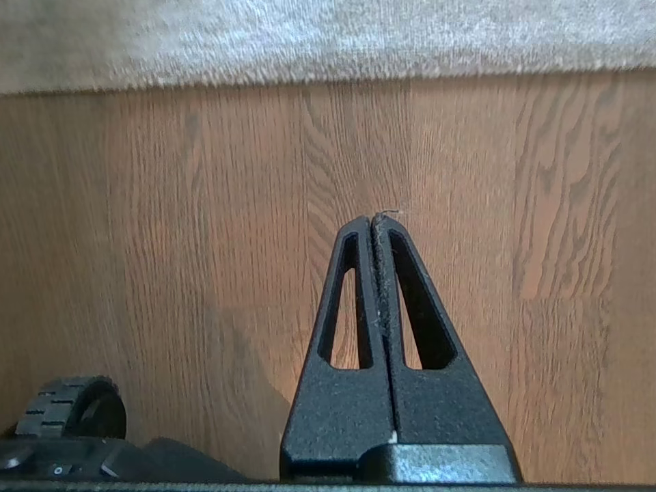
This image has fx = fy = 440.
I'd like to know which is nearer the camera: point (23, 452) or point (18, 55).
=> Point (23, 452)
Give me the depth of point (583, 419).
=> Around 0.554 m
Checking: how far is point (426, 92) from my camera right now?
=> Around 0.513 m
